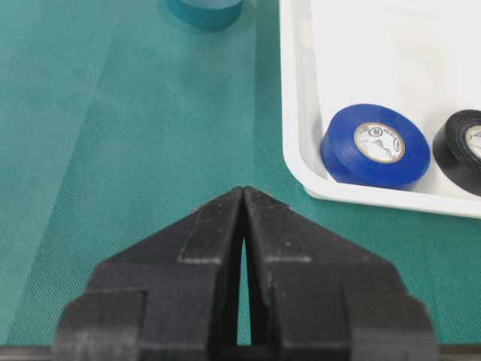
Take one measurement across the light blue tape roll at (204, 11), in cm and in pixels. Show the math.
Real size ≈ 5.8 cm
Edge pixels: (174, 15), (239, 15)
Apparent size = 239 - 174 = 65 px
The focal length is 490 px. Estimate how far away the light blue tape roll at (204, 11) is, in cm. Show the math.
Depth = focal length * real size / apparent size = 490 * 5.8 / 65 = 43.7 cm
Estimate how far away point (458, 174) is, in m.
0.367
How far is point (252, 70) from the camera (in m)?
0.406
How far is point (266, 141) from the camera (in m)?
0.362
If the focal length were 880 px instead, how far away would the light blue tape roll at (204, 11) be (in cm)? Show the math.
Depth = focal length * real size / apparent size = 880 * 5.8 / 65 = 78.5 cm
